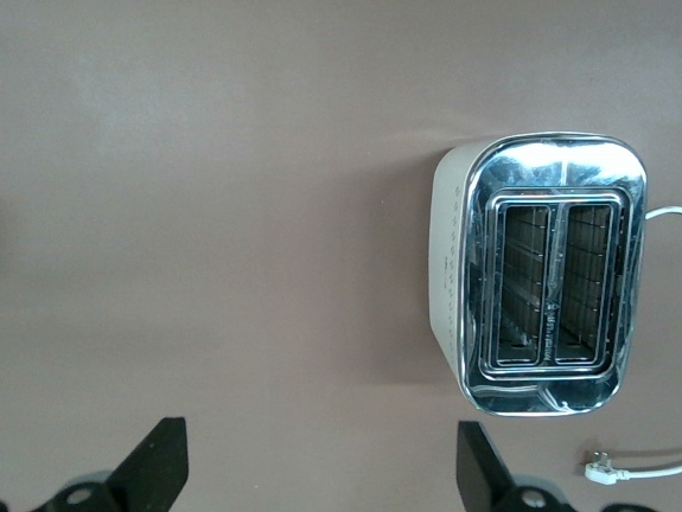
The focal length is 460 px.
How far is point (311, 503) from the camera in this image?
0.63m

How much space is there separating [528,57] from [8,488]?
2.836ft

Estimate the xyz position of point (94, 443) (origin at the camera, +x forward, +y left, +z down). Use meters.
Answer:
(0.614, 0.329, 0.251)

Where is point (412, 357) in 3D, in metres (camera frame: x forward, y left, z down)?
(0.585, -0.092, 0.131)

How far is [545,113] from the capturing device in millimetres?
525

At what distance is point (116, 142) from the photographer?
1.767 feet

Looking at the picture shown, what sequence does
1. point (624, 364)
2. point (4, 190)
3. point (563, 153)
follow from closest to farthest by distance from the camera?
point (563, 153), point (624, 364), point (4, 190)

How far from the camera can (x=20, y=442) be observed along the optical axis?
615mm

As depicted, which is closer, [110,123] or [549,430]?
[110,123]

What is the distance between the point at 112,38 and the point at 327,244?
33.2cm

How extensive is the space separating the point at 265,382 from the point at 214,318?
106mm

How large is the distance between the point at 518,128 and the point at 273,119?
11.22 inches

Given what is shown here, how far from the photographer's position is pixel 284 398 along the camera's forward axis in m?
0.60

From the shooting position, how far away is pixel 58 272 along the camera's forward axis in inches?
22.38

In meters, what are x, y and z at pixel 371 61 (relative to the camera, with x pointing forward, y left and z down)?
(0.517, -0.035, -0.219)

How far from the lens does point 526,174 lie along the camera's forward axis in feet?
1.19

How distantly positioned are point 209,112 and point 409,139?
0.23 metres

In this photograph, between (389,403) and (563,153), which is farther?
(389,403)

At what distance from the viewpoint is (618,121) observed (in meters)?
0.53

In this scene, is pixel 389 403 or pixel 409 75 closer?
pixel 409 75

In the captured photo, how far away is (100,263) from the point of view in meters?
0.57

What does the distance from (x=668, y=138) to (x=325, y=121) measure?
0.41m

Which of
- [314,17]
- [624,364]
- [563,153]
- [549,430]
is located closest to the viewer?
[563,153]
